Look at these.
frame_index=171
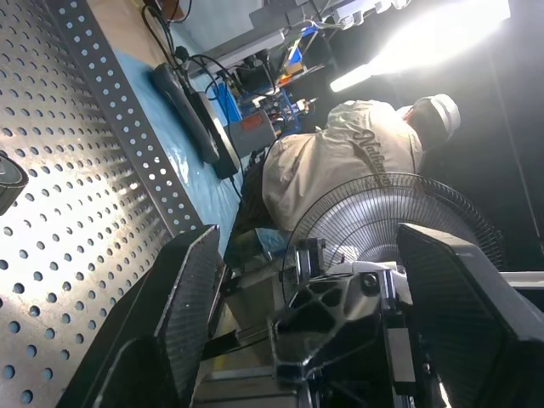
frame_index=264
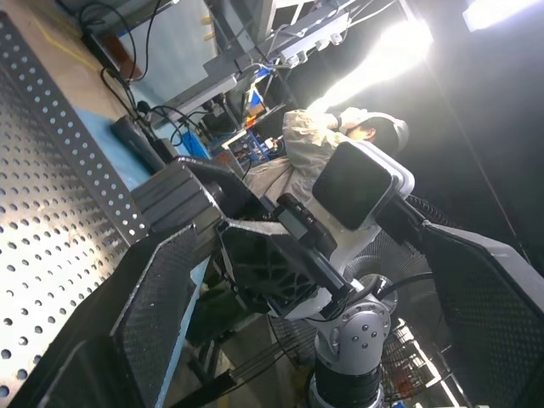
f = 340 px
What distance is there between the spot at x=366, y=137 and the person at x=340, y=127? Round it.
10cm

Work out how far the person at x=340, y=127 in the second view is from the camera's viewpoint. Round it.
121cm

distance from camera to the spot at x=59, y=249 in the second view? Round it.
27cm

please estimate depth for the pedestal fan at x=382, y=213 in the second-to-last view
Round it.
81cm

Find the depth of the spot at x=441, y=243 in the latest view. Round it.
9cm

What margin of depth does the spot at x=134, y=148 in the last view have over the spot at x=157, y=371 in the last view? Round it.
56cm

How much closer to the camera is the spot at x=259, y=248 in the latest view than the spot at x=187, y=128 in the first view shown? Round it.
50cm

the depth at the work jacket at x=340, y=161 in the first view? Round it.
103cm

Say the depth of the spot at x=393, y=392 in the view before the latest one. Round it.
10cm

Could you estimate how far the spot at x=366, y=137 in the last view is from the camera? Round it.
119cm

